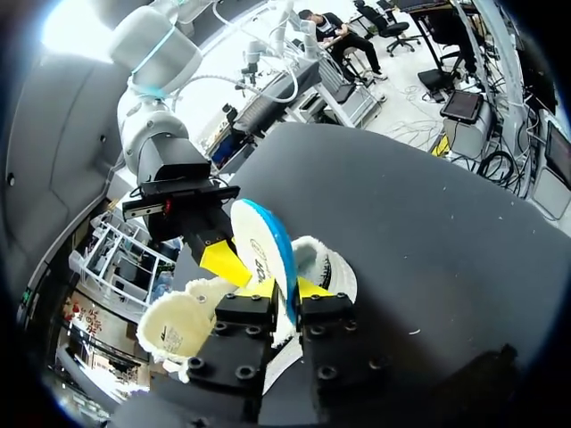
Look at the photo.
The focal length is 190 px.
<question>Pick the farther one: pixel [173, 167] or pixel [418, 293].</question>
<answer>Pixel [173, 167]</answer>
<question>Which of the insole at [262, 254] and pixel [298, 88] is at the front, depth-wise?</question>
<answer>The insole at [262, 254]</answer>
<question>How far does the camera sit from pixel [289, 231]?</question>
<answer>~248 millimetres</answer>
<question>Find the depth of pixel [190, 104].</question>
<answer>~3375 millimetres</answer>
<question>Find out if pixel [413, 288] is farther than 300 millimetres from the camera</question>
<answer>No</answer>
<question>Estimate the real-world distance between pixel [173, 167] and the insole at [262, 254].</question>
<answer>~118 millimetres</answer>
<question>How far into the scene is pixel [313, 345], counting from the camera?</question>
<answer>~58 millimetres</answer>
<question>What is the Euclidean distance between pixel [298, 88] and pixel [190, 104]?</question>
<answer>~3591 millimetres</answer>
